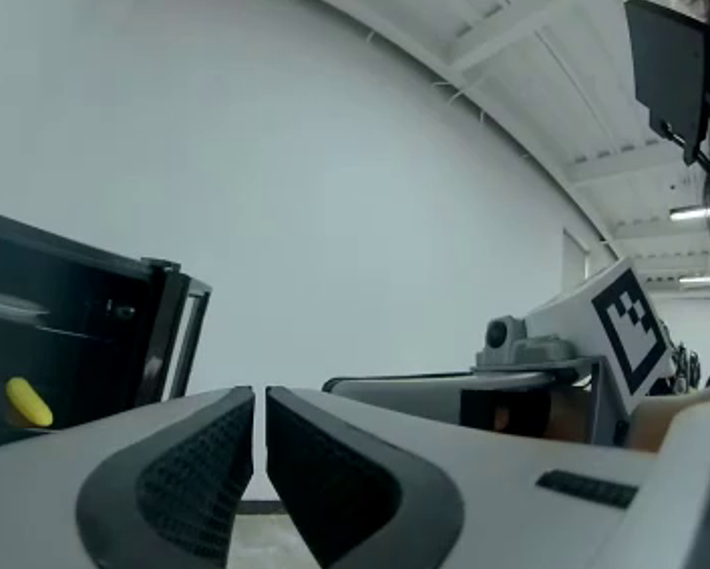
Relative to the camera, the corn near (27, 405) sits at a depth of 0.4 m.
In camera coordinates, point (252, 204) has a depth of 1.2 m.
The depth of point (443, 137) is 1.9 m.
